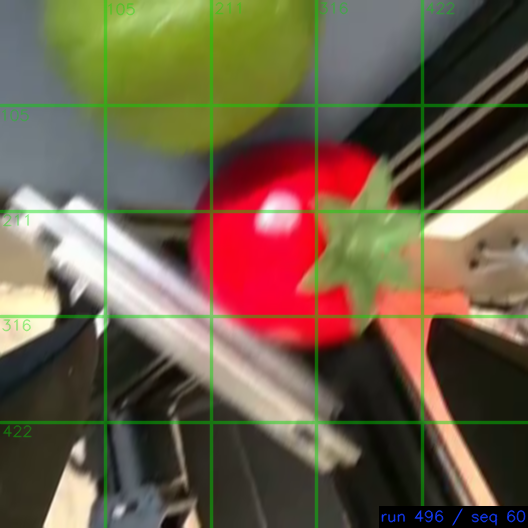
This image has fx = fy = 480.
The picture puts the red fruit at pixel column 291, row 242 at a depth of 15.0 cm.
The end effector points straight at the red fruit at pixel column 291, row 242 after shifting 0.8 cm right and 0.9 cm up.
